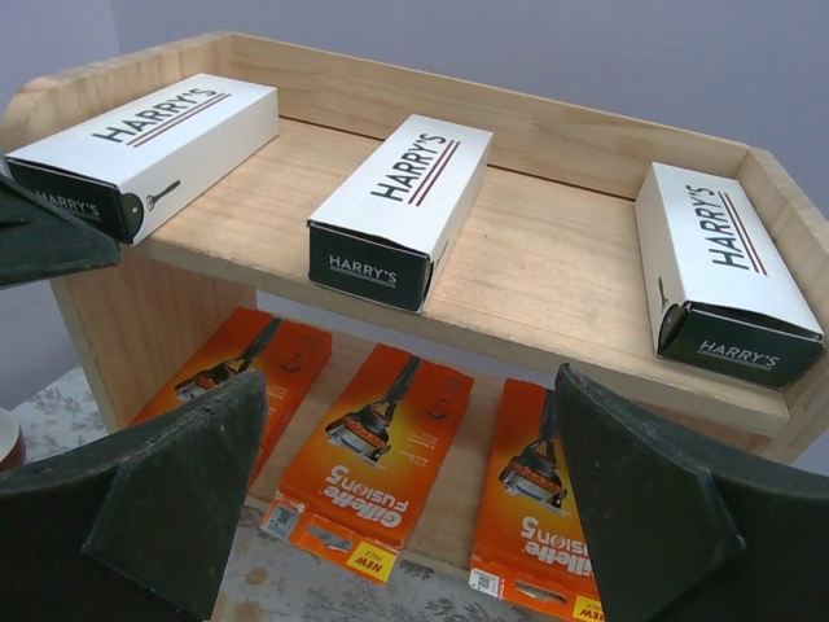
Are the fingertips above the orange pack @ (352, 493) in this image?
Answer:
yes
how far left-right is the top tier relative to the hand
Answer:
65 millimeters to the right
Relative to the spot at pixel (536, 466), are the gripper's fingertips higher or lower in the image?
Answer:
higher
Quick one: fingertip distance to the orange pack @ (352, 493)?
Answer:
approximately 250 millimeters
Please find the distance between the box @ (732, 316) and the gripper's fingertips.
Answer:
approximately 148 millimeters
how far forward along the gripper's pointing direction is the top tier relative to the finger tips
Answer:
approximately 98 millimeters
